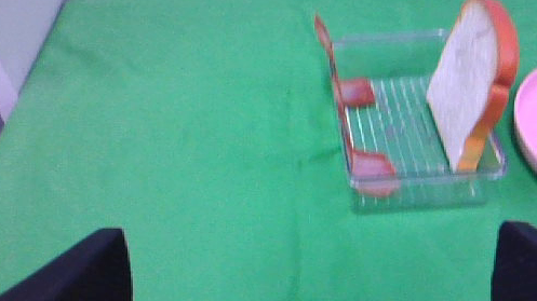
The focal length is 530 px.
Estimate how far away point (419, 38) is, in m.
0.567
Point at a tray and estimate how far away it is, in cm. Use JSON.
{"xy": [373, 112], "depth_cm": 55.5}
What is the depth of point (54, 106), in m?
0.566
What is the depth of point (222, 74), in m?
0.600
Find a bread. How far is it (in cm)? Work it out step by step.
Location: (471, 81)
Opposite edges: (445, 150), (503, 7)
Size in pixels = √((503 − 445)² + (150 − 7)²) = 154 px
Actual size ≈ 14.1 cm
Distance from the camera = focal length × actual size / size in pixels = 530 × 14.1 / 154 = 48.5 cm
